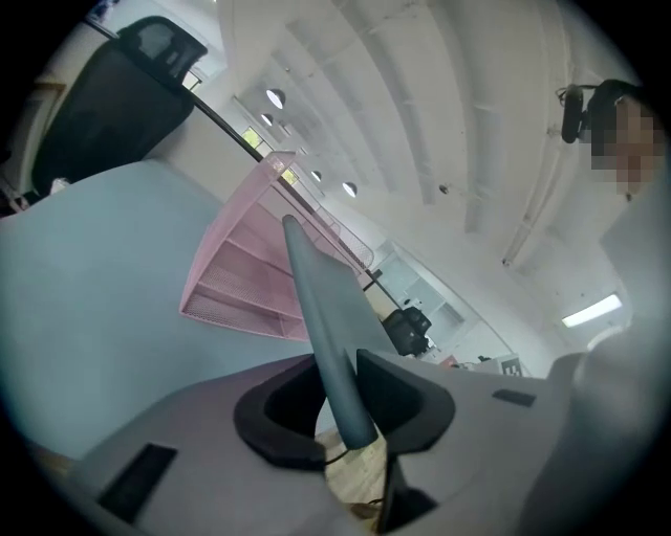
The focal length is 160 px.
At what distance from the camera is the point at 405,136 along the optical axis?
258.7 cm

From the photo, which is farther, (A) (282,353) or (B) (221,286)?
(A) (282,353)

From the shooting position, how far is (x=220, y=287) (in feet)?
0.631

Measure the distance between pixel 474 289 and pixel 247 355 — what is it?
4040 millimetres

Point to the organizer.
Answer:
[262, 272]

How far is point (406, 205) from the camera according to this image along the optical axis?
4283 millimetres

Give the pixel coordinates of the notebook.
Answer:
(326, 315)

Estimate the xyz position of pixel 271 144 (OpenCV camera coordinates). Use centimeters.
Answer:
(-242.6, -454.2, 457.7)

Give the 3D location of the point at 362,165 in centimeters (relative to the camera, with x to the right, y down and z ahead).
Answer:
(71.8, -314.1, 421.4)

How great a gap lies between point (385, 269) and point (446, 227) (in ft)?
7.861

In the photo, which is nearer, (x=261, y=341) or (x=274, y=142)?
(x=261, y=341)

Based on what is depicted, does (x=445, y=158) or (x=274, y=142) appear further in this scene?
(x=274, y=142)

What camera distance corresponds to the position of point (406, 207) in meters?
4.284

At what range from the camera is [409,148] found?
108.93 inches

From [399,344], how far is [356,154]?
4810mm

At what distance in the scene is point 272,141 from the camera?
4546 mm

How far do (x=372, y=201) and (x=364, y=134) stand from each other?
6.864ft

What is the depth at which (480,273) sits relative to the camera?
2790 mm

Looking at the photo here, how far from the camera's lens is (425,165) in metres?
2.863
